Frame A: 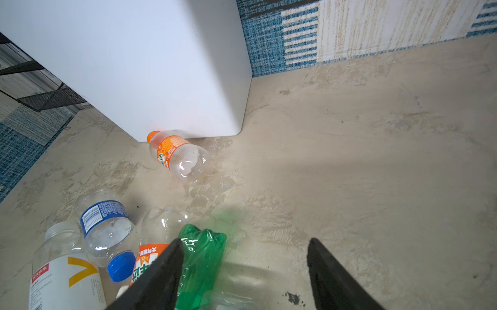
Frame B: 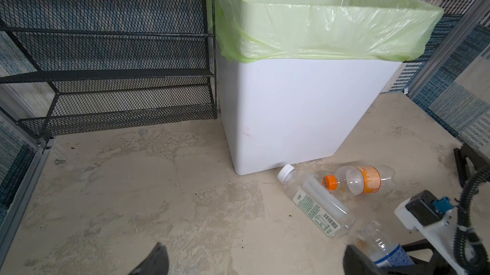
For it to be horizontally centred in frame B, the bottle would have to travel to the left.
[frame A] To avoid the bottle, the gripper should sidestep right.
